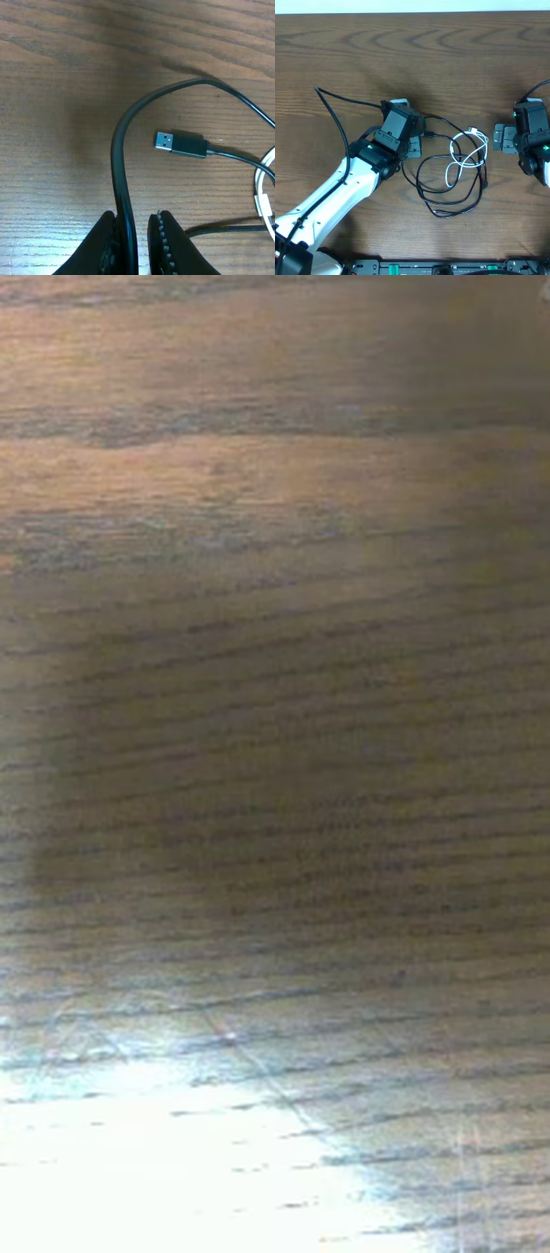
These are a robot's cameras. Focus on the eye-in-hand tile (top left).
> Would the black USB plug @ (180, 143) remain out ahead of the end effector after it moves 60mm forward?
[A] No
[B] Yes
[B] Yes
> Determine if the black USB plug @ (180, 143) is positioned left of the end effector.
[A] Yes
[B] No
[B] No
